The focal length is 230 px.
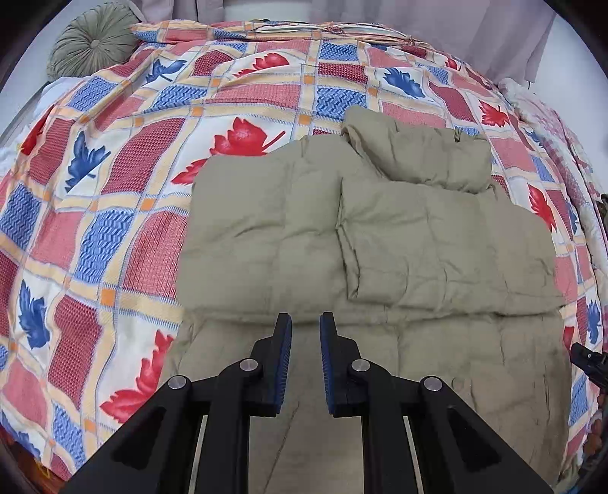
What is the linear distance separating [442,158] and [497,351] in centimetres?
25.7

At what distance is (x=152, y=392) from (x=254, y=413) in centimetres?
19.1

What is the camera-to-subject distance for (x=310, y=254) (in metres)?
0.203

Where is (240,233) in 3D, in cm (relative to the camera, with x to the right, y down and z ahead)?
(-6.0, -2.5, 20.9)

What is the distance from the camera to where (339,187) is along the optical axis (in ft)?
0.773

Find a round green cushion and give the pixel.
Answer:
[91, 41]

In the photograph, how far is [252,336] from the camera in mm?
181

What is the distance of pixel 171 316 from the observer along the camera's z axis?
0.649 feet

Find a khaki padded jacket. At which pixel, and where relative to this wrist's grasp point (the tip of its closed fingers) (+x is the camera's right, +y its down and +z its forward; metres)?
(418, 235), offset (0.117, -0.061, 0.094)

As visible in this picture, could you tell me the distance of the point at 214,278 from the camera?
0.194 meters

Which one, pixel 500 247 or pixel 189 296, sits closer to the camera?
pixel 189 296

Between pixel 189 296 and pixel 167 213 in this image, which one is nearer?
pixel 189 296

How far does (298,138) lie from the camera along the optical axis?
312mm

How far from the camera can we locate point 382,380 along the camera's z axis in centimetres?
6.8

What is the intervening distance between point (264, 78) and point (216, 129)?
15.5 cm

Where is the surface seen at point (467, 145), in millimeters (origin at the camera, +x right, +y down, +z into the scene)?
(243, -173, 261)

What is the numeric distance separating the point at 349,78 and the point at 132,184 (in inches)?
16.05

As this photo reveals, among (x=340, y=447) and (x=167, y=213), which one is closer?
(x=340, y=447)

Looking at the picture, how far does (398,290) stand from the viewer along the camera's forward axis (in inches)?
7.96

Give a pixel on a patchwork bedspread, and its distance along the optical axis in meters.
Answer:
(114, 190), 0.237 meters
